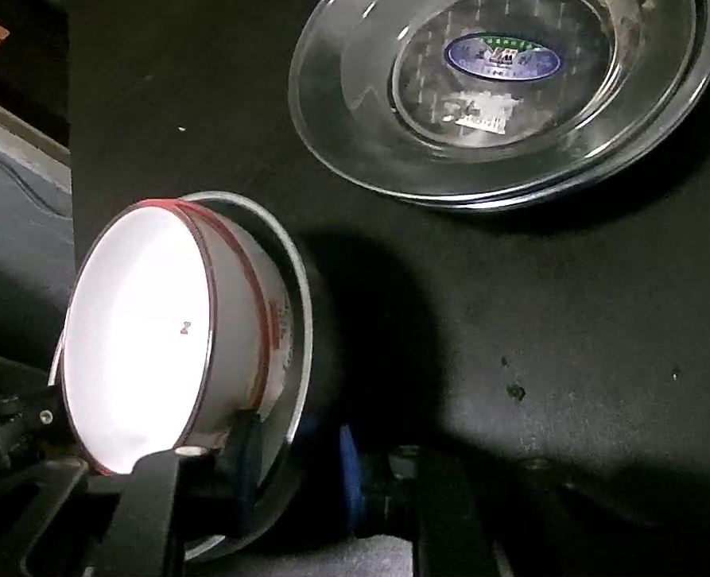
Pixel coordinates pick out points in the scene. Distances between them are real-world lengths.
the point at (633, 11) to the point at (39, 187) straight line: 104 cm
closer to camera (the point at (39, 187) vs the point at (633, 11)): The point at (633, 11)
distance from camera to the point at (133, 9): 46 cm
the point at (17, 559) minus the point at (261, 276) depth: -10 cm
